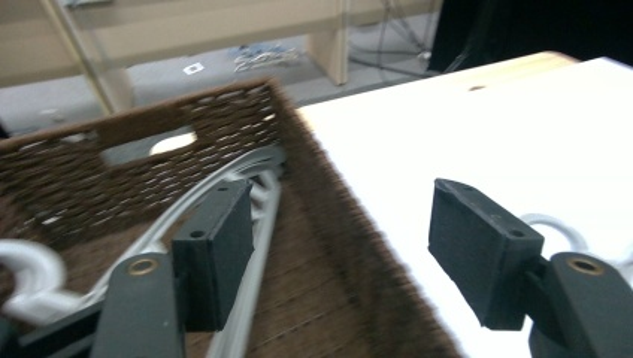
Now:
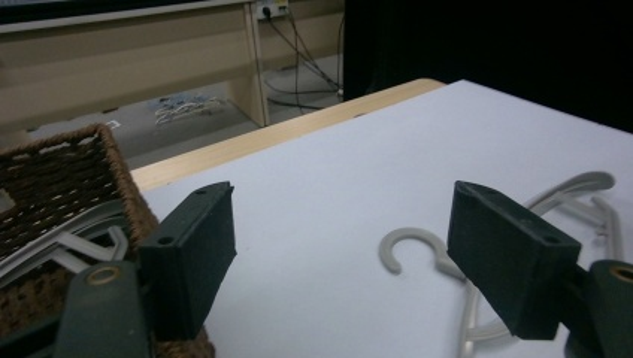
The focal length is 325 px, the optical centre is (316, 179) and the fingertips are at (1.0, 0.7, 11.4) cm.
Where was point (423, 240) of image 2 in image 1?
[559, 228]
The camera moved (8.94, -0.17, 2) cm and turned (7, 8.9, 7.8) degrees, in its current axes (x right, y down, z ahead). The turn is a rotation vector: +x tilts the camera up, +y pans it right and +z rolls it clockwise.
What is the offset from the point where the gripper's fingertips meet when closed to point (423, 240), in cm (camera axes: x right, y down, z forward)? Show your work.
In image 1: (559, 228)
Lens distortion: small
Corrected for the turn = (559, 228) rotated by (-7, -8.9, -7.8) degrees = (498, 235)
Disparity in x = 498 - 423 = 75 px
Pixels from centre = 498 - 316 = 182 px
Depth = (focal length * move right - pixels from centre * move ahead) / disparity = (325 * 8.94 - 182 * 2) / 75 = (2905.5 - 364) / 75 = 2541.5 / 75 = 33.9 cm
Right of the camera = (x - centre x) * depth / focal length = (423 - 316) * 33.9 / 325 = 11.2 cm
Down from the camera = (y - centre y) * depth / focal length = (240 - 179) * 33.9 / 325 = 6.4 cm
Offset = (right, down, depth) - fingertips = (11.2, 6.4, 33.9) - (1.0, 0.7, 11.4) = (10.2, 5.7, 22.5) cm
Between the fingers? no
